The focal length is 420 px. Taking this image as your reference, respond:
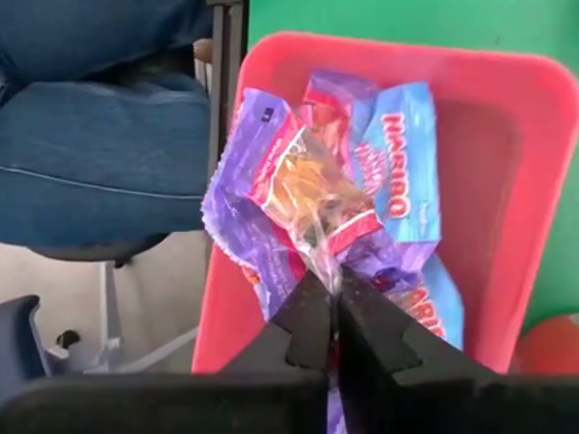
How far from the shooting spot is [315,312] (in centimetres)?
7.5

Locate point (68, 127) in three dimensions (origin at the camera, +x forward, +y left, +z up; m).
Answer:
(0.458, 0.244, 0.098)

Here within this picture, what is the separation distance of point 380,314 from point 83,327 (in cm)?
161.1

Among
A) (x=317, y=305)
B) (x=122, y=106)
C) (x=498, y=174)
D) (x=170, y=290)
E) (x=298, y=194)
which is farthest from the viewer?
(x=170, y=290)

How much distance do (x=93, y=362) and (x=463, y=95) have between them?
1.570 metres

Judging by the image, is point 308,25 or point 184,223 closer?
point 308,25

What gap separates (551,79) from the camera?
0.137m

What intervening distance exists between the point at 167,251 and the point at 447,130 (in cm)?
118.5

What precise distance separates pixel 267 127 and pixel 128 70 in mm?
468

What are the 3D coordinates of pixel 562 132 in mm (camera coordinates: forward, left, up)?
(140, -92, 28)

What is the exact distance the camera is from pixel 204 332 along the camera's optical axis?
197 mm

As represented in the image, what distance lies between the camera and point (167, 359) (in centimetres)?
127.4

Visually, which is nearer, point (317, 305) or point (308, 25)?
point (317, 305)

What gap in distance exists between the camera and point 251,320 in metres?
0.232

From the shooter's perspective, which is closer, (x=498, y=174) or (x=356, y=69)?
(x=356, y=69)

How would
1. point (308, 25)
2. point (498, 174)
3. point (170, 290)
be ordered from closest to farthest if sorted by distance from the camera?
point (498, 174), point (308, 25), point (170, 290)

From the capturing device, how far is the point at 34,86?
1.614 feet

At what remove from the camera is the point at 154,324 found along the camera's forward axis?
133.5cm

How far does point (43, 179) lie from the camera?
0.453m

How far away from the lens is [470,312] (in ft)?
0.687

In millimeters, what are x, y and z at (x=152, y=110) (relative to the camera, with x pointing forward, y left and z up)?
(459, 151, 117)

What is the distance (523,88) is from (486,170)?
0.055m

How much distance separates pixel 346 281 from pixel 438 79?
0.122 meters
